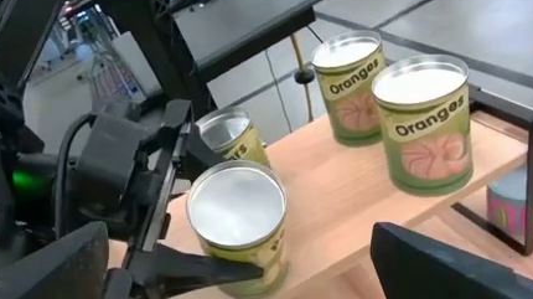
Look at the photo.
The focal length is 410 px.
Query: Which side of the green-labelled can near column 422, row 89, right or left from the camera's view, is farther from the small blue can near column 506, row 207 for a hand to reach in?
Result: left
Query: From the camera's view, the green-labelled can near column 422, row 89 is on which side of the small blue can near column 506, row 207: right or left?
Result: left
